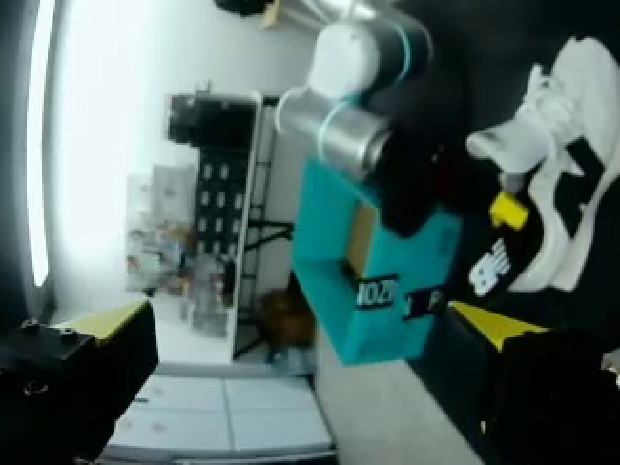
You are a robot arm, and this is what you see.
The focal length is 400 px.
### what's the real distance the spot at column 439, row 6 to the spot at column 155, row 391
I need it in centimetres.
~344.6 cm

### Please report the distance between the lens and the spot at column 155, row 391. I need it in centimetres.
311.5 cm or so.

### Which is farther away in this picture, the spot at column 355, row 433 or the spot at column 445, row 119?
That would be the spot at column 355, row 433.

